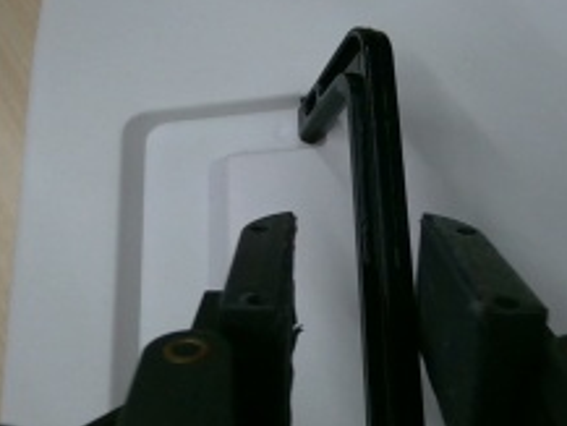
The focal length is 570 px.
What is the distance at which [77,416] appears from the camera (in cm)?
14.8

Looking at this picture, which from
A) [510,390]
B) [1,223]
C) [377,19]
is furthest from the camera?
[1,223]

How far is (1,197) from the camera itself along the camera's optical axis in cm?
20.0

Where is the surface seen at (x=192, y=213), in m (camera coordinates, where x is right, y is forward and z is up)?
(-0.026, 0.162, 0.000)

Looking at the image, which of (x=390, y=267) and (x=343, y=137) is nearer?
(x=390, y=267)

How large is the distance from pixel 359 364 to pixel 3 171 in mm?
144

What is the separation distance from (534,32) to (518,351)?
114mm

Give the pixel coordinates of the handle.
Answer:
(380, 228)

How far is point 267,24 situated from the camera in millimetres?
167

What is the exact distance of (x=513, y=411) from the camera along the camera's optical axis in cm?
7.1

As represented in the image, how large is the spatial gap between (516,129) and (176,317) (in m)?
0.104

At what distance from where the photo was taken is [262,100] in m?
0.162

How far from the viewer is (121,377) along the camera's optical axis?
0.153 metres

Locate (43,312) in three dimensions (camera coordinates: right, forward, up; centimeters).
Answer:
(-6.7, 15.9, -2.8)

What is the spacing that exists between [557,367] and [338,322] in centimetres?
7.8

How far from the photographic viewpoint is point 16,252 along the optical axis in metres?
0.165

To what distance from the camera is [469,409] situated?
2.84 inches

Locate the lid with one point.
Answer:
(534, 100)

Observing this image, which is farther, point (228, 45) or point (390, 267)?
point (228, 45)
